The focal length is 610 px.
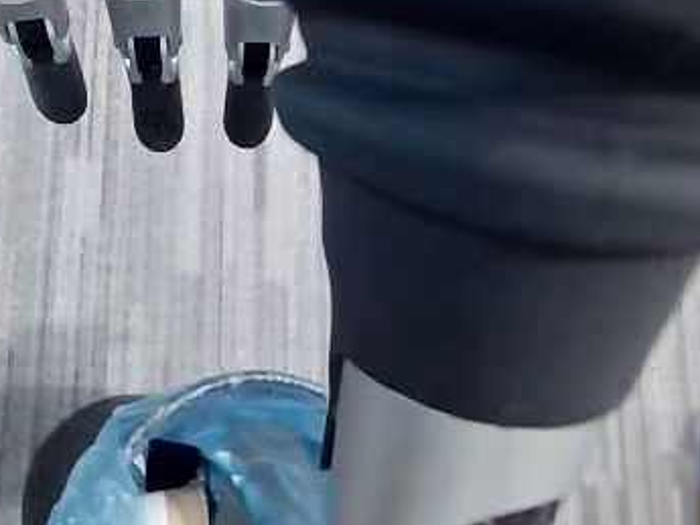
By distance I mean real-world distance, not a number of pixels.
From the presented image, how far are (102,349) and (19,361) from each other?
67mm

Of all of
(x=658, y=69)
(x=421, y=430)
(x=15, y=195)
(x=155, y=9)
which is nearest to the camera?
(x=658, y=69)

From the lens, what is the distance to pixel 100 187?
0.525 meters

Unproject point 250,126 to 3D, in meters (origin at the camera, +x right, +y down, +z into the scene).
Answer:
(-0.028, -0.038, 0.168)

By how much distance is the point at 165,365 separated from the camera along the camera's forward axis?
1.787 feet

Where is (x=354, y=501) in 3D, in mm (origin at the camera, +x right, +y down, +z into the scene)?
(0, 34, 91)

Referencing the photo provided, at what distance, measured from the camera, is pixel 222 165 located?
1.956ft

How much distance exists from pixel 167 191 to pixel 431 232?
531 mm

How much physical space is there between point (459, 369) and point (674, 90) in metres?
0.037

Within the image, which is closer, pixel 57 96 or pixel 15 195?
pixel 57 96

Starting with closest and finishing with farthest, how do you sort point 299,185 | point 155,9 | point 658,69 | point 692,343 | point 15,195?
point 658,69 < point 155,9 < point 15,195 < point 299,185 < point 692,343

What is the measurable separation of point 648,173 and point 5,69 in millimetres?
560

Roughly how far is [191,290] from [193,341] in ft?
0.155

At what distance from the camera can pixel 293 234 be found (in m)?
0.636

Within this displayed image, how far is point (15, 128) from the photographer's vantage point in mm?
489

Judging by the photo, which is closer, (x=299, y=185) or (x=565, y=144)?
(x=565, y=144)

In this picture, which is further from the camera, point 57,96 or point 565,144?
point 57,96

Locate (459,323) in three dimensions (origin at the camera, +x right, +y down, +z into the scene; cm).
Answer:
(1.2, 0.7, 7.2)

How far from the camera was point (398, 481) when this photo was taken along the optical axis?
85 mm

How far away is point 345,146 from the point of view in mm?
69

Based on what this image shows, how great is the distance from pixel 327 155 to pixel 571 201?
28 millimetres

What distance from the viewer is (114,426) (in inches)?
12.10

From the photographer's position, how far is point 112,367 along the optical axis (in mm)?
518
